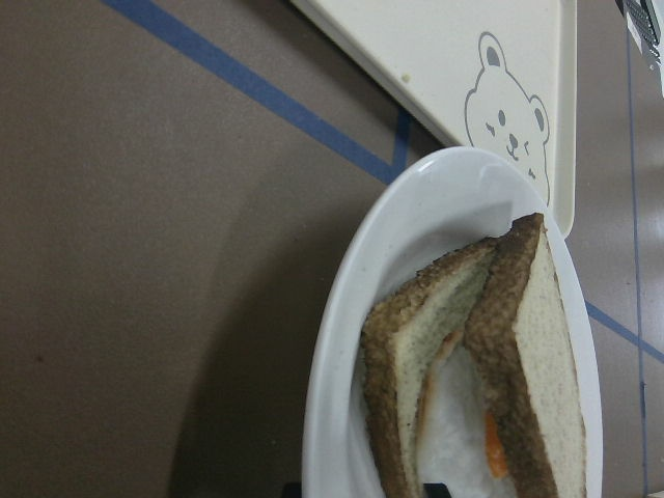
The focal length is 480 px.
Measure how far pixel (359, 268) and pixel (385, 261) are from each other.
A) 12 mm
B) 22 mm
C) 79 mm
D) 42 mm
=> B) 22 mm
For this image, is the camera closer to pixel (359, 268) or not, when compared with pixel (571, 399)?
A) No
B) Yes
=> B) Yes
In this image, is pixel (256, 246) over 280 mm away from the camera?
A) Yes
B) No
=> B) No
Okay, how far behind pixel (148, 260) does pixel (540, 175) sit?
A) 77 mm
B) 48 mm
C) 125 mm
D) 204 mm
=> D) 204 mm
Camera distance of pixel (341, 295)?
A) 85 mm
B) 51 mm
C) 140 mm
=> C) 140 mm
